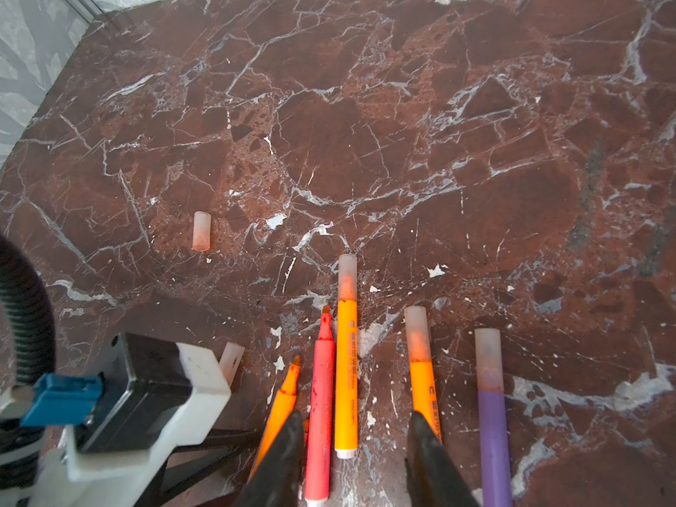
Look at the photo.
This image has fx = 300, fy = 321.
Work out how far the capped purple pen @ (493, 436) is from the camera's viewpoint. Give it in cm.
17.1 centimetres
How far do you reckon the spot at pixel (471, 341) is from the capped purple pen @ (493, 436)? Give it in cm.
5.4 centimetres
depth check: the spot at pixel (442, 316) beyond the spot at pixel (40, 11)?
no
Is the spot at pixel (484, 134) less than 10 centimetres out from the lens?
no
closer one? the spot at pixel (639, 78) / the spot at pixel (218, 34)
the spot at pixel (639, 78)
